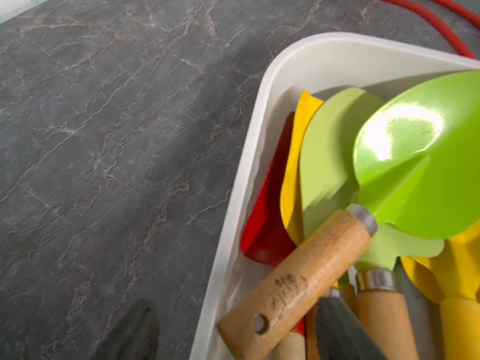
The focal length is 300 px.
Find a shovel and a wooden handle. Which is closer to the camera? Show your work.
Shovel: at (439, 146), depth ≈ 16.2 cm
Wooden handle: at (256, 324), depth ≈ 13.0 cm
Compare the depths: 13.0 < 16.2
Closer to the camera: wooden handle
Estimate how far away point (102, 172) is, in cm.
20.4
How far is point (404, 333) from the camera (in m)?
0.141
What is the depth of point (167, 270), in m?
0.179
